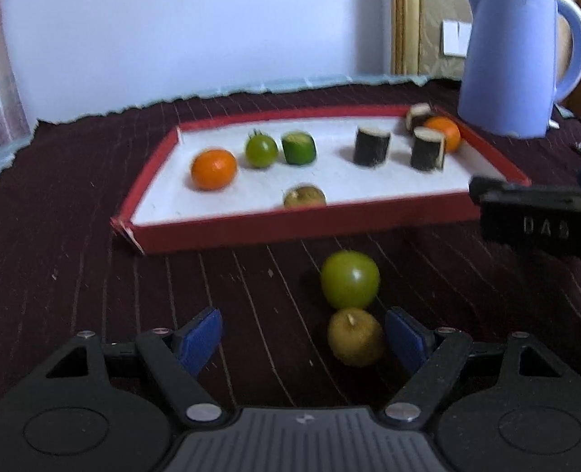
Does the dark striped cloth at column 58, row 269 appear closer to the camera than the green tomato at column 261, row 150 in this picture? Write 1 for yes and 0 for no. 1
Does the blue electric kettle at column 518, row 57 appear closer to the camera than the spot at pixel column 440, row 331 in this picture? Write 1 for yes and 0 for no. 0
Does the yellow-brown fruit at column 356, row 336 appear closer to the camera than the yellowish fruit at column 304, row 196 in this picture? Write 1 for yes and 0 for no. 1
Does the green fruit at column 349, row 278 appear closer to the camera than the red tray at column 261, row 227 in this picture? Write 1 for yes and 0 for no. 1
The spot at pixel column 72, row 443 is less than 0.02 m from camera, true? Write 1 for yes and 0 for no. 0
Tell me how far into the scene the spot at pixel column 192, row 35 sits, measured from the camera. About 0.780 m from the camera.
